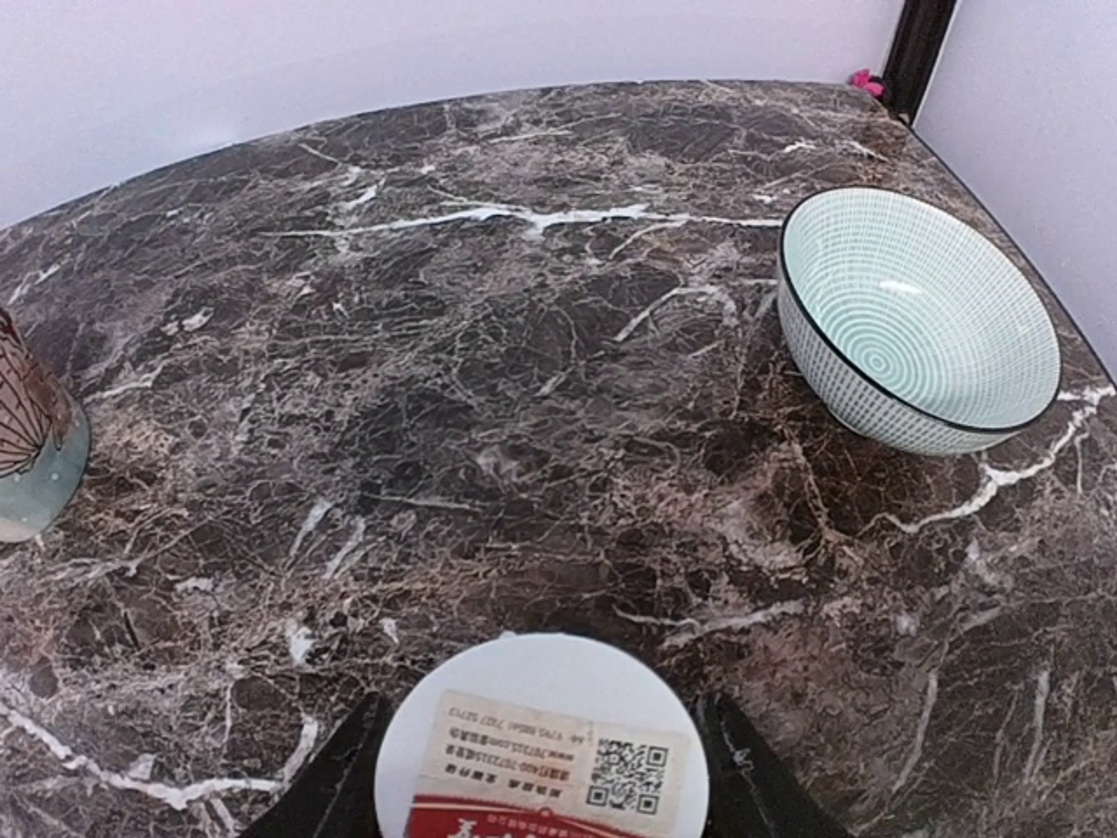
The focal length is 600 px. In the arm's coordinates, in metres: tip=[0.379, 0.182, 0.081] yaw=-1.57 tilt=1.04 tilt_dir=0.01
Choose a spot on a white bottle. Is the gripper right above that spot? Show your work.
White bottle: at (545, 760)
Spot straight below the gripper: (544, 724)
Gap right in the image ≈ 0.001 m
Gap up in the image ≈ -0.007 m
Image right, in the arm's axes = (cos(yaw), sin(yaw)) = (cos(-1.57), sin(-1.57)) = (0.001, -1.000)
Image up, in the arm's axes = (-sin(yaw), cos(yaw)) = (1.000, 0.001)
Move = gap right × image right + gap up × image up = 0.001 × (0.001, -1.000) + (-0.007) × (1.000, 0.001) = (-0.007, -0.001) m
Goal = tip + move = (0.379, 0.182) + (-0.007, -0.001) = (0.372, 0.181) m
Distance to move = √((-0.007)² + (-0.001)²) = 0.007 m
Lined up (within 0.02 m)? 0.007 < 0.02, so yes
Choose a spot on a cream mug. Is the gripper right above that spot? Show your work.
Cream mug: at (32, 446)
Spot straight below the gripper: (544, 724)
Gap right in the image ≈ -0.198 m
Gap up in the image ≈ 0.078 m
Image right, in the arm's axes = (cos(yaw), sin(yaw)) = (cos(-1.57), sin(-1.57)) = (0.001, -1.000)
Image up, in the arm's axes = (-sin(yaw), cos(yaw)) = (1.000, 0.001)
Move = gap right × image right + gap up × image up = -0.198 × (0.001, -1.000) + 0.078 × (1.000, 0.001) = (0.078, 0.198) m
Goal = tip + move = (0.379, 0.182) + (0.078, 0.198) = (0.457, 0.380) m
Distance to move = √(0.078² + 0.198²) = 0.213 m
Lined up (within 0.02 m)? 0.213 ≥ 0.02, so no
